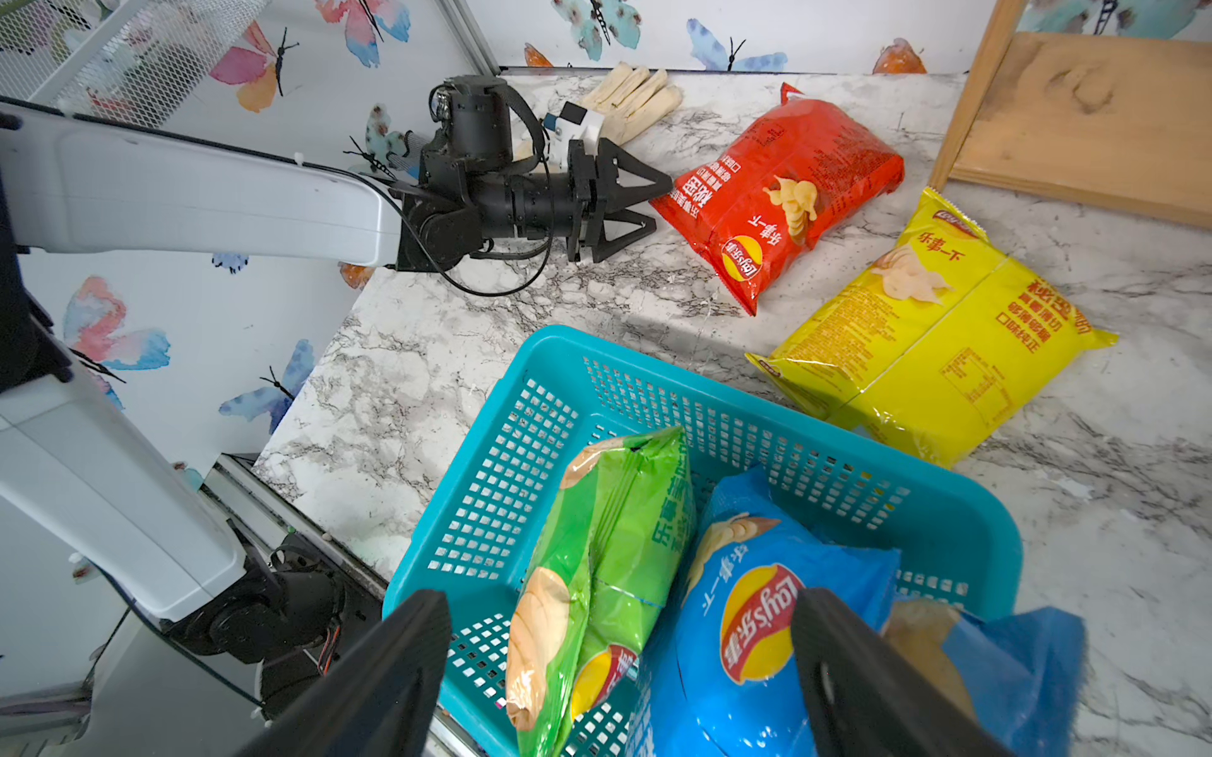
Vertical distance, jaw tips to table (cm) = 29
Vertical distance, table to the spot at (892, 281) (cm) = 7
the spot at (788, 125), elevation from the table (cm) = 8
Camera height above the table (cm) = 40
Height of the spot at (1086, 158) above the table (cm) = 8
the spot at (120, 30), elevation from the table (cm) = 32
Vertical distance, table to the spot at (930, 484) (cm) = 11
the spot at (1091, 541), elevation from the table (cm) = 0
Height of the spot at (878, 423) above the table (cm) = 6
